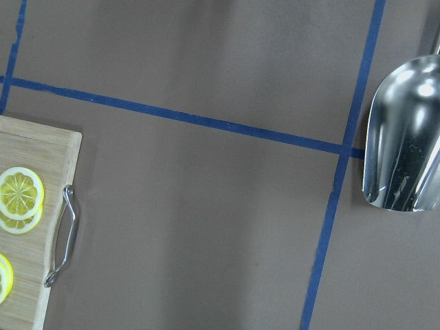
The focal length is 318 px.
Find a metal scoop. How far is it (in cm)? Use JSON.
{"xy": [406, 136], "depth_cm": 30.1}
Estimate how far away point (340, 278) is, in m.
0.33
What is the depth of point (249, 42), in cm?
34.5
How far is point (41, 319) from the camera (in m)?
0.37
